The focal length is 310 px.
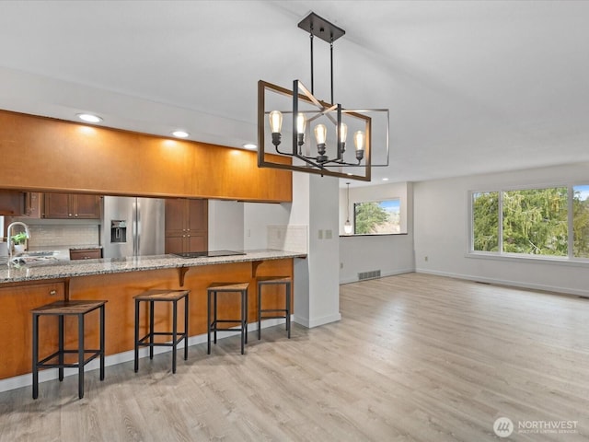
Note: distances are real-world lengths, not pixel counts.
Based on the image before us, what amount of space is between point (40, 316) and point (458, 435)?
3059 millimetres

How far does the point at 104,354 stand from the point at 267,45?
8.81 ft

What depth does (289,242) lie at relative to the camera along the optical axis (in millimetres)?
4051

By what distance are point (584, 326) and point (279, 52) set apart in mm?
4695

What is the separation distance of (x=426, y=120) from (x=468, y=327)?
2505 millimetres

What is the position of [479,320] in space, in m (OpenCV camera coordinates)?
(2.38, 1.29, 4.03)

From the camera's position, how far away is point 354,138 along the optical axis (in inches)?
82.0

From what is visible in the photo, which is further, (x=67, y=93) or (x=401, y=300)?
(x=401, y=300)

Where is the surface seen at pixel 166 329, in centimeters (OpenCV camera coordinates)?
(-127, 107, 310)

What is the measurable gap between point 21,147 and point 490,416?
153 inches

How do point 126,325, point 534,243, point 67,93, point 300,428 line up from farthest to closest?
point 534,243 → point 126,325 → point 67,93 → point 300,428

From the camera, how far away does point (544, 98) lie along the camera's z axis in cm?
270

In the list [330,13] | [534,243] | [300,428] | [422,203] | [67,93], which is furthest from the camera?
[422,203]

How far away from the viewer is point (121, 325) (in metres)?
2.86

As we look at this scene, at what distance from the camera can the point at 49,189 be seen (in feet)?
8.36

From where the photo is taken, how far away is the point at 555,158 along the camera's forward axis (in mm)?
5070

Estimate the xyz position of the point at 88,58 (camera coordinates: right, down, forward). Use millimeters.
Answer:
(-1356, -1071, 2061)

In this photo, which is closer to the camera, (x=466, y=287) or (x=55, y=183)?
(x=55, y=183)

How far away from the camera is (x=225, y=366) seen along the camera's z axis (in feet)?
9.10

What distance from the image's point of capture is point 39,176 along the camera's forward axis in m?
2.49

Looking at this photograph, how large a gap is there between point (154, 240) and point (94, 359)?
2.52 metres

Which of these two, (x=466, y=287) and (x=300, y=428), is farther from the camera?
(x=466, y=287)

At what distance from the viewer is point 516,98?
2.70 m
